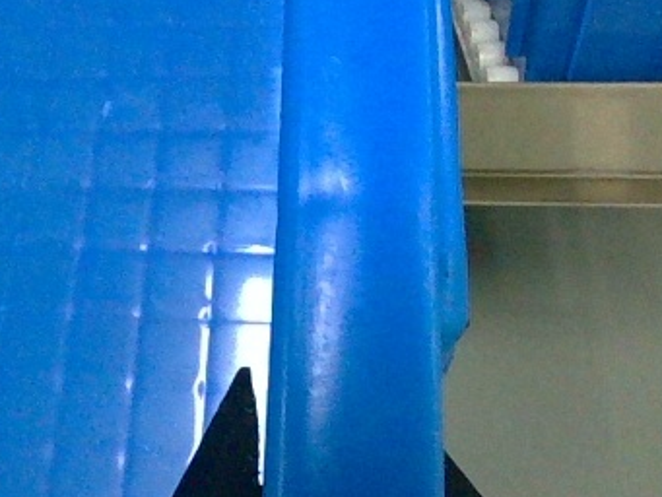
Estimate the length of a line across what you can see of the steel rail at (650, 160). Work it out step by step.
True size ≈ 8.7 cm
Endpoints: (650, 83), (650, 206)
Size in the image = 206 - 83 = 123 px
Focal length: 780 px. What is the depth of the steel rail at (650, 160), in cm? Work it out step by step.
Distance from the camera = focal length * true size / size in the image = 780 * 8.7 / 123 = 55.2 cm
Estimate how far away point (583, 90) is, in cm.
53.3
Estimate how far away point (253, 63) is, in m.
0.275
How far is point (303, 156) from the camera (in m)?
0.080
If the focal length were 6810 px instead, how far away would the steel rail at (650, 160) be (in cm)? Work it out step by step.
Distance from the camera = focal length * true size / size in the image = 6810 * 8.7 / 123 = 481.7 cm
